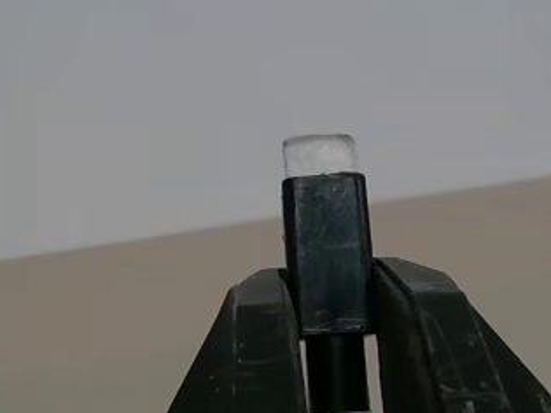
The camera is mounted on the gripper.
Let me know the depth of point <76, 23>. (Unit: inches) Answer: Around 22 in.
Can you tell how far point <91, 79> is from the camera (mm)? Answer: Around 574 mm.
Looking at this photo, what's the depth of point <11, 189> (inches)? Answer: Around 23 in.
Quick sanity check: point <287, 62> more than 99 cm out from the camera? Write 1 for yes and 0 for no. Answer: 0
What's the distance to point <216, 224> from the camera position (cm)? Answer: Around 63 cm.
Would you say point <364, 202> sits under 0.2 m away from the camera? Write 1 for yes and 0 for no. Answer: 1
